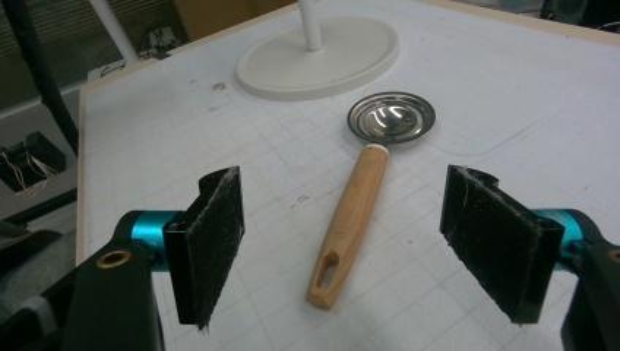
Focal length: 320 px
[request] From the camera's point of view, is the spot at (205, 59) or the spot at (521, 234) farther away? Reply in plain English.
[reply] The spot at (205, 59) is the more distant one.
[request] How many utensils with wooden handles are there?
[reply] Just one
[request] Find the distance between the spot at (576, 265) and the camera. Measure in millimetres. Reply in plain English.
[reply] The spot at (576, 265) sits about 65 millimeters away.
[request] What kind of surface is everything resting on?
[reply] A white tabletop with faint grid lines
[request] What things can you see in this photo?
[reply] A metal utensil with a wooden handle, a white round base with a pole, and two black gripper fingers over a white table.
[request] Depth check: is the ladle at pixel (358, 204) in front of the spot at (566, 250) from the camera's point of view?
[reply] No.
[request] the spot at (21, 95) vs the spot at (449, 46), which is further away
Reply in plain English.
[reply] I'd go with the spot at (21, 95).
